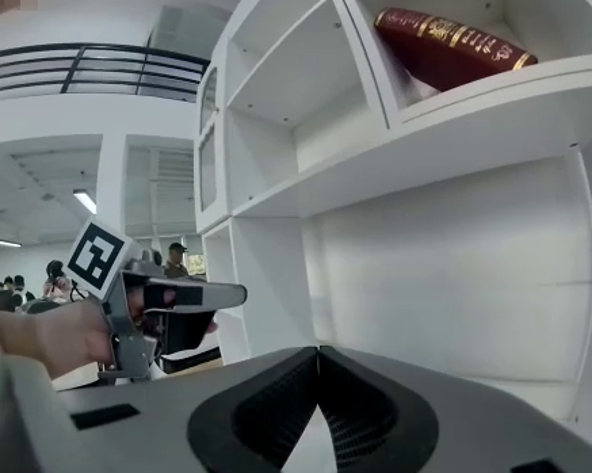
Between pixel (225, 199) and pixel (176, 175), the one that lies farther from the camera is pixel (176, 175).
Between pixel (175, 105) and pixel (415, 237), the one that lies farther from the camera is pixel (175, 105).
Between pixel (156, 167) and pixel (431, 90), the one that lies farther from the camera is pixel (156, 167).
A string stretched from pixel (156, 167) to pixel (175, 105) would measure 884 millimeters.
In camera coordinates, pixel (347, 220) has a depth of 561 millimeters.
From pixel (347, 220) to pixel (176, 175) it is 2977 millimeters.
